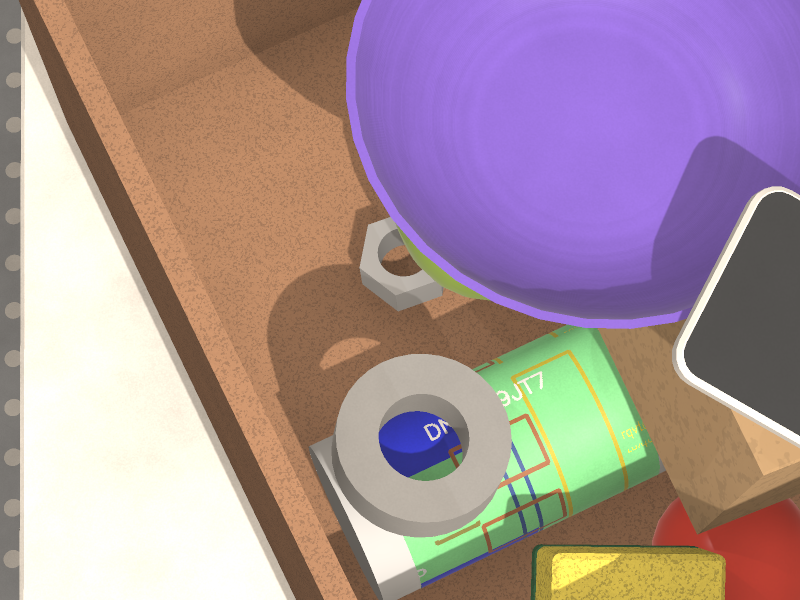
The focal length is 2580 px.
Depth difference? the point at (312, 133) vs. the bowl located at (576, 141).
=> 179 millimetres
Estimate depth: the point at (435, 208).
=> 843 millimetres
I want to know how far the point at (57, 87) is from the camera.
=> 978 millimetres
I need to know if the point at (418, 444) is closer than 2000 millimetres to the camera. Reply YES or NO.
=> YES
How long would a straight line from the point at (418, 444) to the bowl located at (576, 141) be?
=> 131 millimetres
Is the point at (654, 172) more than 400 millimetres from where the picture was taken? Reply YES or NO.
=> YES
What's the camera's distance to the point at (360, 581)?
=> 973 millimetres
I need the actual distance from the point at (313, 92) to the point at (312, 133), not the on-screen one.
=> 19 millimetres
